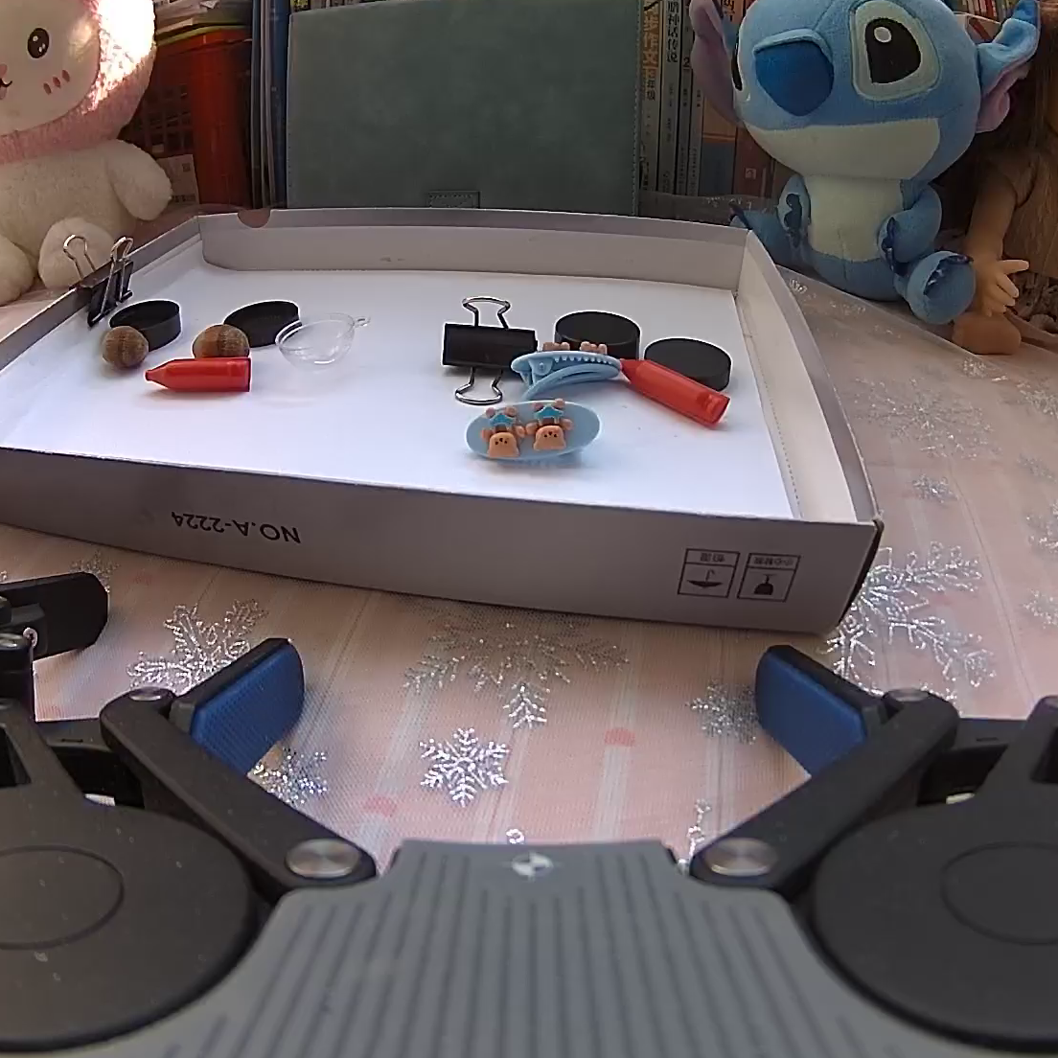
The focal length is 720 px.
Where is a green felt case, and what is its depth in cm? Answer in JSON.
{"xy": [503, 97], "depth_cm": 36.4}
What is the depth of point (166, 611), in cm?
16.6
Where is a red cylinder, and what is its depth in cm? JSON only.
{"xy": [657, 382], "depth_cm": 24.2}
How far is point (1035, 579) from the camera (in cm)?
18.1
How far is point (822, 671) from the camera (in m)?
0.114
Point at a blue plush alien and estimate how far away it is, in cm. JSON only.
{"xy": [855, 76], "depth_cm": 27.0}
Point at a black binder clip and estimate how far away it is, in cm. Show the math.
Position in the image: (482, 348)
Endpoints: (445, 325), (511, 369)
Span in the image = √((511 - 445)² + (369 - 325)²) = 79 px
Actual span ≈ 2.9 cm
Depth = focal length · actual span / span in the image = 720 · 2.9 / 79 = 26.4 cm
